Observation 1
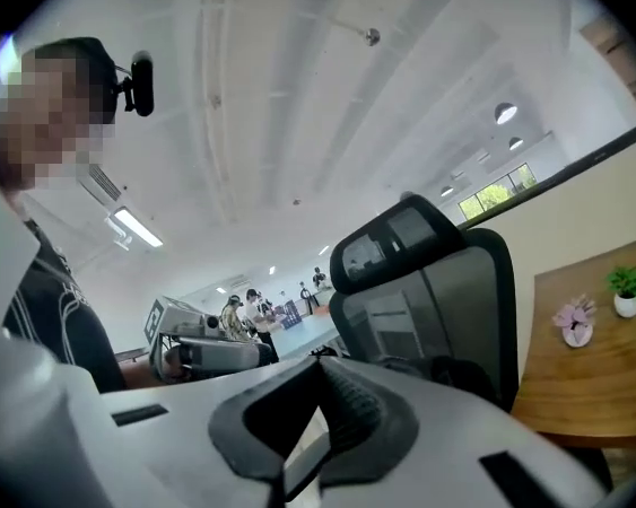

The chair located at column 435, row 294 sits 1.2 feet from the camera.
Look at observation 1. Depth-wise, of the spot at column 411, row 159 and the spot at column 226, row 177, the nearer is the spot at column 226, row 177.
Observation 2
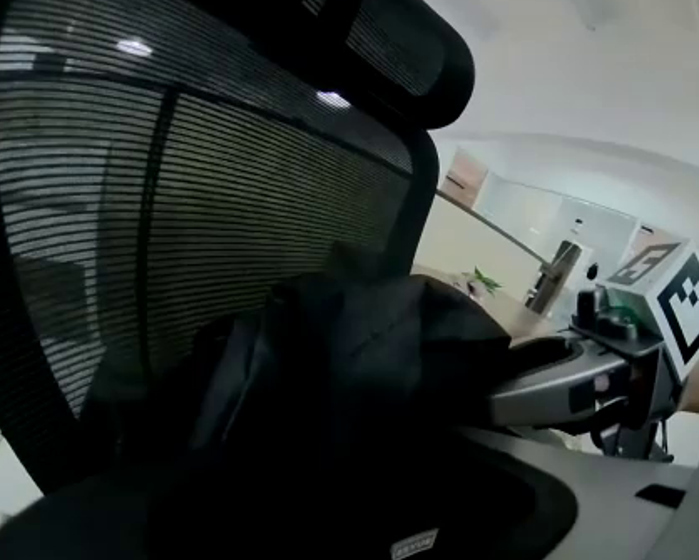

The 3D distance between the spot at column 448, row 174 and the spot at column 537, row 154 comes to 4.8 feet.
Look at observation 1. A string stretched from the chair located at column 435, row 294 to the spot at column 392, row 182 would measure 17.8 feet.
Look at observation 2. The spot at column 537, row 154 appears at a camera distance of 8.7 feet.
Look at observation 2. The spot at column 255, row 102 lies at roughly 0.6 feet from the camera.
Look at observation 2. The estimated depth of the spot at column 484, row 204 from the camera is 13.9 feet.
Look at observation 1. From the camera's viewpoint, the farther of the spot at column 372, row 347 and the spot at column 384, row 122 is the spot at column 384, row 122.
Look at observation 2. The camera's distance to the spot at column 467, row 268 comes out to 3.4 feet.
